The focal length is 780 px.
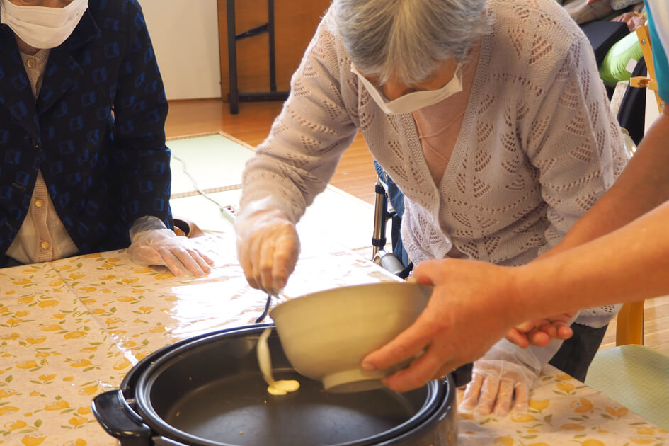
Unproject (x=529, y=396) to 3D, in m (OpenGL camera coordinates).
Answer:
(0.24, -0.22, -0.97)

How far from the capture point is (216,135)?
4913mm

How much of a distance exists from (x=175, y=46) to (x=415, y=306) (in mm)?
5375

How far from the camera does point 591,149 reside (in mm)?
1128

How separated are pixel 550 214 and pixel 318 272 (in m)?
0.41

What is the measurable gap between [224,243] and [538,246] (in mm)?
597

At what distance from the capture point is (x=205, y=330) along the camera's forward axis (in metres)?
1.16

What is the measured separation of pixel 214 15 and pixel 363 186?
2560mm

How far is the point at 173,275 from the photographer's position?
138 cm

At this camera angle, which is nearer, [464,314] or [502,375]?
[464,314]

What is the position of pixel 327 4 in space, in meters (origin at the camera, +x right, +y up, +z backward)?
(-0.05, 1.61, -5.75)

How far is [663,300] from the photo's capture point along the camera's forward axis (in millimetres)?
2824

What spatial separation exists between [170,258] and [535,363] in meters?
0.69

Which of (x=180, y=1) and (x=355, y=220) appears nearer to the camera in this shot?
(x=355, y=220)

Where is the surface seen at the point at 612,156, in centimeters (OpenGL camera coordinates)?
(44, 10, -123)

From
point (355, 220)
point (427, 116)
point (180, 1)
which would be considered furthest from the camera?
point (180, 1)

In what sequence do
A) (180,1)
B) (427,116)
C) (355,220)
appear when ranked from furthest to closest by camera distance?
(180,1) → (355,220) → (427,116)

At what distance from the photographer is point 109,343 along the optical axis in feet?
3.71

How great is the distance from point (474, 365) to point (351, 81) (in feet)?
1.56

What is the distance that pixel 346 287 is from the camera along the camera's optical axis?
747mm

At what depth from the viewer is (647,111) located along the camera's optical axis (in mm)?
3446

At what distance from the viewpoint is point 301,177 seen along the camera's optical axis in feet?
4.22

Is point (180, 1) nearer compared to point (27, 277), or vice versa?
point (27, 277)
